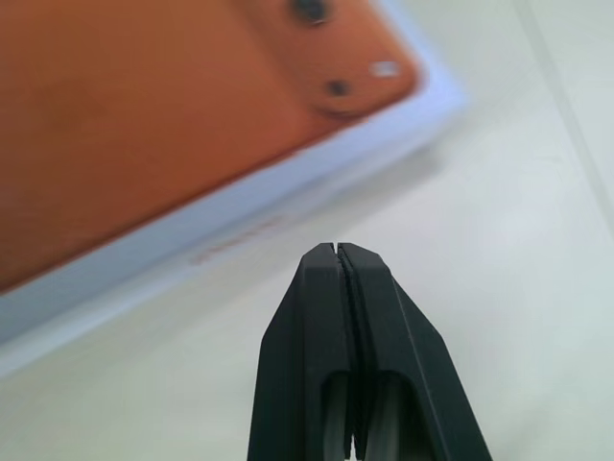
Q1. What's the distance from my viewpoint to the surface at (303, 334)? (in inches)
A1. Roughly 2.5 in from the viewpoint.

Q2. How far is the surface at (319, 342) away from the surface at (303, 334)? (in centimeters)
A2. About 0.3 cm.

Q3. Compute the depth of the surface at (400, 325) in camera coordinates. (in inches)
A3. About 2.6 in.

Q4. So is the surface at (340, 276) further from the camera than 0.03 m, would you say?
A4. Yes.

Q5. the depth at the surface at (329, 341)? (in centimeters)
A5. It's 6.2 cm away.

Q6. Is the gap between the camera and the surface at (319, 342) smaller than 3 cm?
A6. No.

